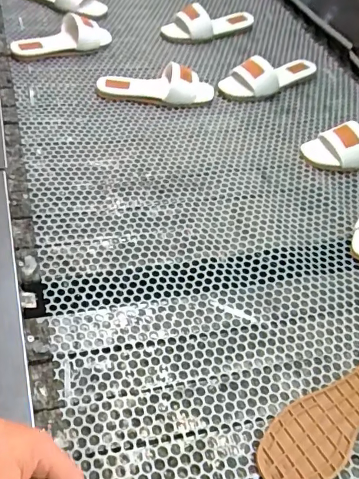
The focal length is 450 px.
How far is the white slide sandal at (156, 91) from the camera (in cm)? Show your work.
Endpoints: (97, 79), (214, 93)
True size ≈ 25.5 cm
Apparent size = √((214 − 97)² + (93 − 79)²) = 118 px
Distance from the camera = focal length × true size / apparent size = 450 × 25.5 / 118 = 97.2 cm
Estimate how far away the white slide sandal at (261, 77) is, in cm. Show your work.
Endpoints: (226, 97), (306, 60)
True size ≈ 20.5 cm
Apparent size = √((306 − 226)² + (97 − 60)²) = 88 px
Distance from the camera = focal length × true size / apparent size = 450 × 20.5 / 88 = 104.8 cm
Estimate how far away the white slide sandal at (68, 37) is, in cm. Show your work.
Endpoints: (10, 46), (110, 34)
True size ≈ 24.2 cm
Apparent size = √((110 − 10)² + (46 − 34)²) = 101 px
Distance from the camera = focal length × true size / apparent size = 450 × 24.2 / 101 = 107.8 cm
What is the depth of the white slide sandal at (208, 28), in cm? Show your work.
Endpoints: (162, 26), (252, 26)
True size ≈ 23.6 cm
Apparent size = 252 − 162 = 90 px
Distance from the camera = focal length × true size / apparent size = 450 × 23.6 / 90 = 118.0 cm
